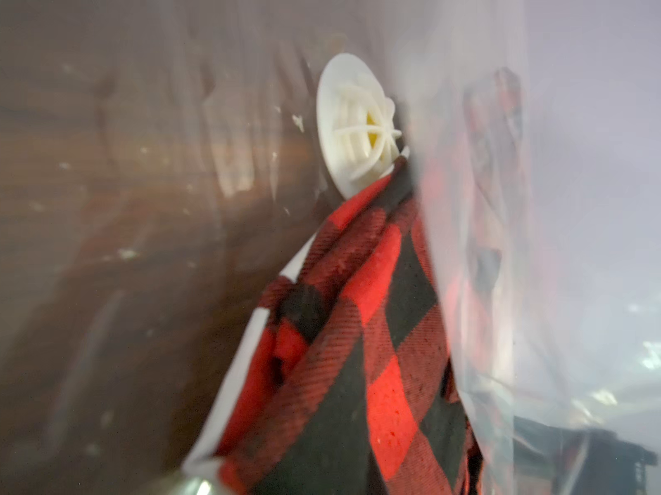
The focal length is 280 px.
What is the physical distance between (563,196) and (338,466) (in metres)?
0.520

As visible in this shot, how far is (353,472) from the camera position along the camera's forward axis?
0.064 metres

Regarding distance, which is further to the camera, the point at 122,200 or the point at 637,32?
the point at 637,32

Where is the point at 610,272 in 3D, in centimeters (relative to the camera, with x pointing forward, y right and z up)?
(41.6, 42.3, -3.5)

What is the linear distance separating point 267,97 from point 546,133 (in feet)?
1.690

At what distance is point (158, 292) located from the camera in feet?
0.215

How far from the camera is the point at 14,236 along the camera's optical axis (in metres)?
0.047

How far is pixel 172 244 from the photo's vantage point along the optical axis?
2.68 inches

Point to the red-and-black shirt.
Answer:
(368, 342)

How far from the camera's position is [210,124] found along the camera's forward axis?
0.249 feet

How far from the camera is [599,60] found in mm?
415

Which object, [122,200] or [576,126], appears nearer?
[122,200]

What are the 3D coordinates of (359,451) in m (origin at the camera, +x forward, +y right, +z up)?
(0.069, 0.007, -0.049)

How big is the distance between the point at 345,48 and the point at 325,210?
7.2 centimetres

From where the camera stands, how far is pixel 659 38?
0.378 m

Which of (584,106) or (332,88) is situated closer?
(332,88)

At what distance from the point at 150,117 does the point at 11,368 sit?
0.053 metres

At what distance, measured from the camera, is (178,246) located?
6.9 cm
